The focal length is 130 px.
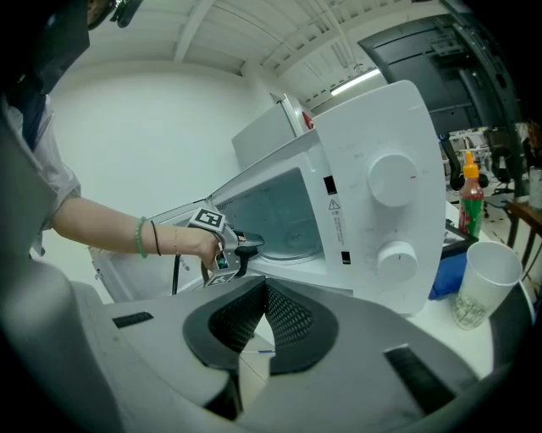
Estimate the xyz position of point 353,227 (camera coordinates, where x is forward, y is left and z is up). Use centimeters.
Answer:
(11.3, -8.3, -1.3)

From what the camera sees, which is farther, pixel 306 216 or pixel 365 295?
pixel 306 216

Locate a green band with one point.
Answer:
(138, 238)

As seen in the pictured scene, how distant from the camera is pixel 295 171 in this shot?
16.8 cm

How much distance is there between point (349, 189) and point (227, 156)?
1143 millimetres

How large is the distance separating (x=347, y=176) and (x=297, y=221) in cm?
42.0

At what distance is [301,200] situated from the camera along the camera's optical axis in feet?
1.554

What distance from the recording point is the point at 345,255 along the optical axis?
0.159m

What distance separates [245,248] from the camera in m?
0.298

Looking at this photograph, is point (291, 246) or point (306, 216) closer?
point (291, 246)

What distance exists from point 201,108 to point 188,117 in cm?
19.7

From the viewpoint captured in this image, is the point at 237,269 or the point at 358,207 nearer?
the point at 358,207

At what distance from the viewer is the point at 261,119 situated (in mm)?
788

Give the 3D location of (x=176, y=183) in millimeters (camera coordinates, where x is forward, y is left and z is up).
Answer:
(746, 622, 211)

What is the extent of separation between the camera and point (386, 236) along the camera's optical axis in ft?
0.302

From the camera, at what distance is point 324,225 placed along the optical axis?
166 millimetres

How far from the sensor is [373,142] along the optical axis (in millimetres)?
76

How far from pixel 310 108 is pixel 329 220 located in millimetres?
3931
